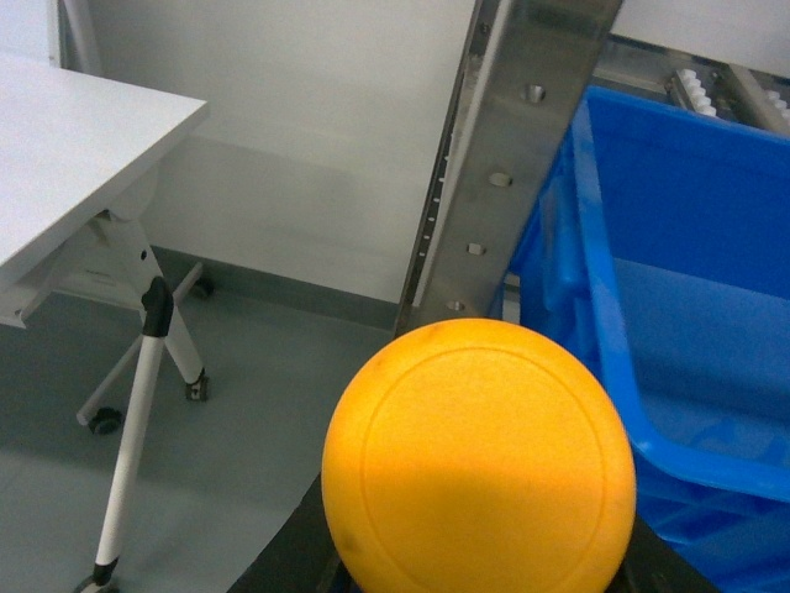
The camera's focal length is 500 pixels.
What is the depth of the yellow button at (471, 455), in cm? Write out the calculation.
Actual span ~ 4.1 cm
Edges: (322, 455), (631, 455)
Apparent span = 631 - 322 = 309 px
Distance from the camera = focal length * actual span / apparent span = 500 * 4.1 / 309 = 6.6 cm
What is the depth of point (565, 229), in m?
0.287
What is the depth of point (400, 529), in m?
0.062
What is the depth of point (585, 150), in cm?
33.1
